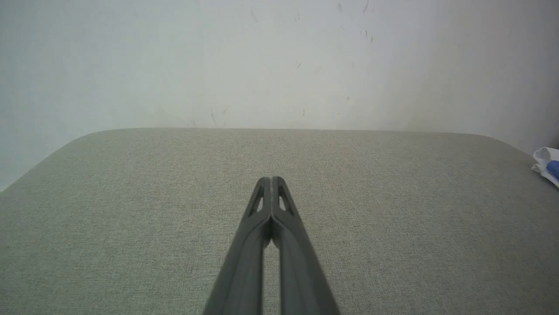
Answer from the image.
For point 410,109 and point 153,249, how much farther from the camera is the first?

About 42.4 cm

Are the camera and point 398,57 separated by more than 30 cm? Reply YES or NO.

YES

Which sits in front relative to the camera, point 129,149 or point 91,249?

Point 91,249

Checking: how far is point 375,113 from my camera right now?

About 64.5 cm

